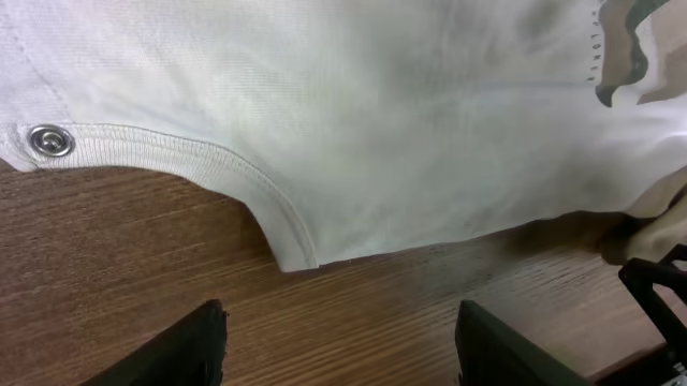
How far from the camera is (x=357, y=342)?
0.183 m

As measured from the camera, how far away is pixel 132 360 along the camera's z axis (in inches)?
2.43

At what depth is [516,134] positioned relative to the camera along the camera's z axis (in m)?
0.153

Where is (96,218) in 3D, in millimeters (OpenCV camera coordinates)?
(-78, 7, 107)

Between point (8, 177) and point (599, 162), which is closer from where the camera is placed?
point (8, 177)

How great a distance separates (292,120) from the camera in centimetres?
11.4

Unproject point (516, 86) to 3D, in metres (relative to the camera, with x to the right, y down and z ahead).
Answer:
(0.070, -0.045, 0.142)

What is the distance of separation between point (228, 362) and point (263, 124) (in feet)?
0.364

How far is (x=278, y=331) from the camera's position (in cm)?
15.8

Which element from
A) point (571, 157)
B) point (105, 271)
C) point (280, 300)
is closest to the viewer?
point (105, 271)

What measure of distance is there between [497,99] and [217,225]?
120mm

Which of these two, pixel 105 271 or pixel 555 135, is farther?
pixel 555 135

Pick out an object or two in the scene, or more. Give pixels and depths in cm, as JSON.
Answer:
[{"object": "metal snap", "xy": [46, 140], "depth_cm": 9.1}]

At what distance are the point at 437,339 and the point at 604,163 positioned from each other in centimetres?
13.5

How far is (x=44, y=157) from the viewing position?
0.306ft

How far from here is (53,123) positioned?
9.0 cm

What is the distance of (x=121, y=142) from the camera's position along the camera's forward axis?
3.83 inches

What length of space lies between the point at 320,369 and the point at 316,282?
61mm
